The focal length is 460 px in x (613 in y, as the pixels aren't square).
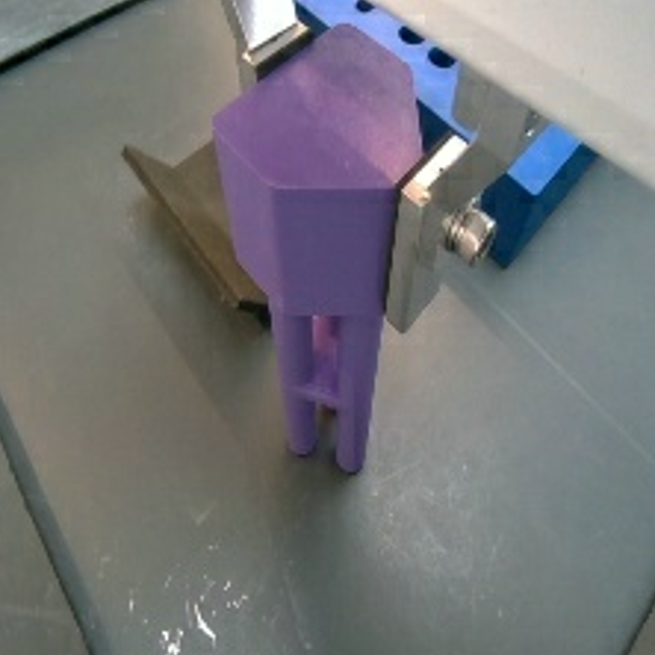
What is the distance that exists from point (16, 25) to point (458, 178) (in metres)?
0.413

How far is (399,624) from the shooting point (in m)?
0.208

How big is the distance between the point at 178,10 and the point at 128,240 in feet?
0.664

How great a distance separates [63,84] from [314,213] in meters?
0.339

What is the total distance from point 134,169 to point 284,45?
0.170 m

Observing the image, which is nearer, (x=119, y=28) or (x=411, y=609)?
(x=411, y=609)

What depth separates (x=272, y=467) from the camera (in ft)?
0.775

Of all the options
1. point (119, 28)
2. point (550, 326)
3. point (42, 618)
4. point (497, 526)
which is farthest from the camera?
point (119, 28)

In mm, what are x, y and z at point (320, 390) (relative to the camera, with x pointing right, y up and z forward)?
(-3, -20, 191)

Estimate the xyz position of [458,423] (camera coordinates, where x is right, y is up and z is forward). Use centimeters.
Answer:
(7.0, -3.9, 24.8)

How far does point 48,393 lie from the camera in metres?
0.251

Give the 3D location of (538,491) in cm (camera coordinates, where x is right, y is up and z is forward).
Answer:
(10.7, -6.2, 23.4)

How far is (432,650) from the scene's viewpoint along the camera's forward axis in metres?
0.204

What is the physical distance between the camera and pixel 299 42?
0.140 metres

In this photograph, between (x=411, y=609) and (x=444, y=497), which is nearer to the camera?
(x=411, y=609)

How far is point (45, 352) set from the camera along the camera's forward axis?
26.1cm

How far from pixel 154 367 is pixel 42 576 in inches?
3.65

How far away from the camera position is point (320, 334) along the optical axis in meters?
0.198

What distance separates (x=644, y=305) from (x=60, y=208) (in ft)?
1.245

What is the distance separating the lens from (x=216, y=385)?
255 mm

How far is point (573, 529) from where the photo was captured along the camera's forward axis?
8.92 inches

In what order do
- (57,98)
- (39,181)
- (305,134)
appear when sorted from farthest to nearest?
(57,98) → (39,181) → (305,134)
